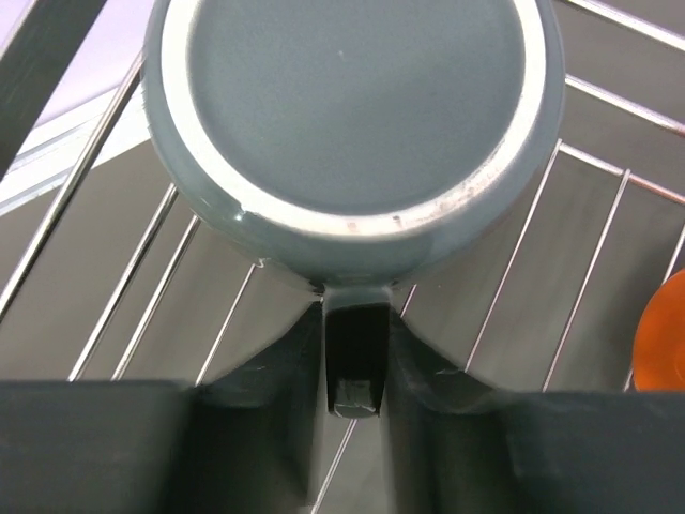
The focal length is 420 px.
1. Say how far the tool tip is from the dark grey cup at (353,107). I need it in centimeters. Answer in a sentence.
Distance from the claw tips to the dark grey cup at (353,107) is estimated at 8.5 cm.
